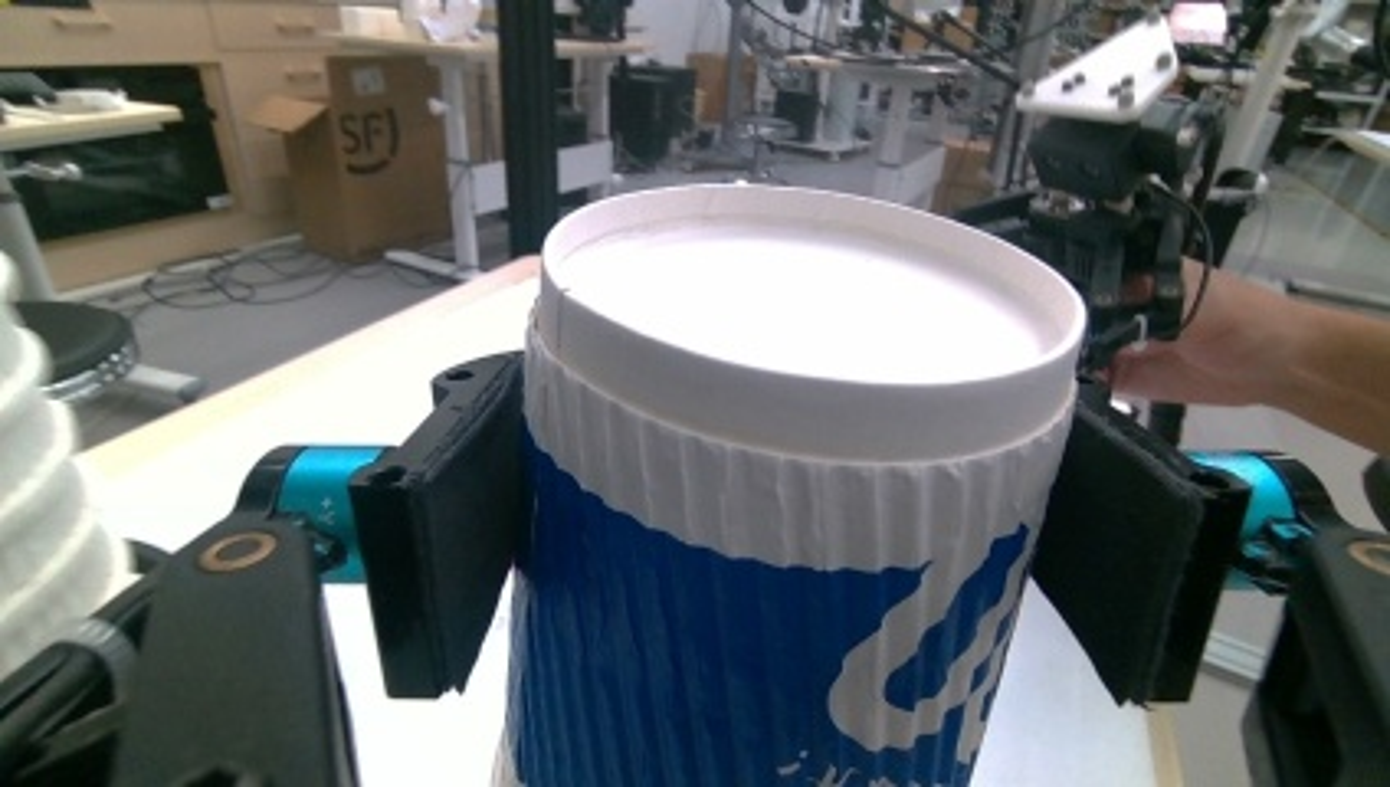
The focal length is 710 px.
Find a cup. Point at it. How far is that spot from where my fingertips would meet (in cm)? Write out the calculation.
Where the fingertips would meet: pixel (761, 432), depth ≈ 11.2 cm
Cup: pixel (785, 542), depth ≈ 6.8 cm
Forward = object depth - fingertip depth = 6.8 - 11.2 = -4.4 cm
Right of the fingertips ≈ -0.2 cm
Down from the fingertips ≈ 0.8 cm
Total distance = √(forward² + right² + down²) = √((-4.4)² + (-0.2)² + 0.8²) = 4.5 cm
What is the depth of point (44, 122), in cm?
116.2
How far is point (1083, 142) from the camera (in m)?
0.285
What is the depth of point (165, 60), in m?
2.160
